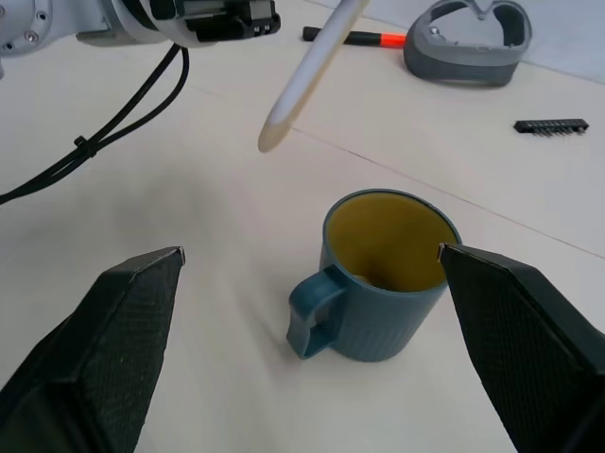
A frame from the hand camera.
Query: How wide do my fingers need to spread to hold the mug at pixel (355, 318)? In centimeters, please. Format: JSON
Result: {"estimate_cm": 6.5}
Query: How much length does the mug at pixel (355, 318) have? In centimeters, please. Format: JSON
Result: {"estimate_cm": 11.2}
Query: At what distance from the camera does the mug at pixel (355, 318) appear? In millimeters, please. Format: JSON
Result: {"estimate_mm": 212}
